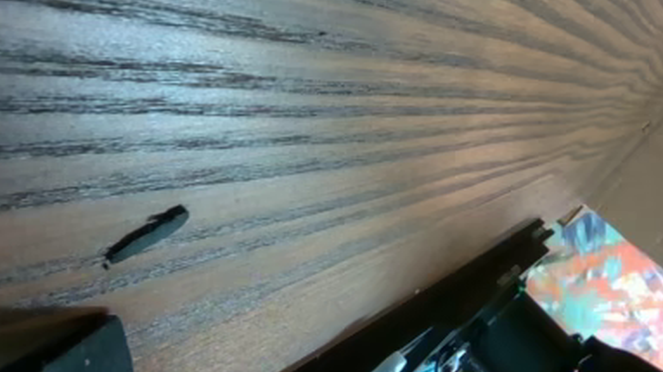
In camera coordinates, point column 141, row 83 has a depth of 7 centimetres.
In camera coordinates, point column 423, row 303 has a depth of 32 centimetres.
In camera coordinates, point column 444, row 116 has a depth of 14 centimetres.
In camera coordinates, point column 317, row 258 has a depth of 15 centimetres.
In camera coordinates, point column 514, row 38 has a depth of 13 centimetres.
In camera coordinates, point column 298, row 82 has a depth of 9 centimetres.
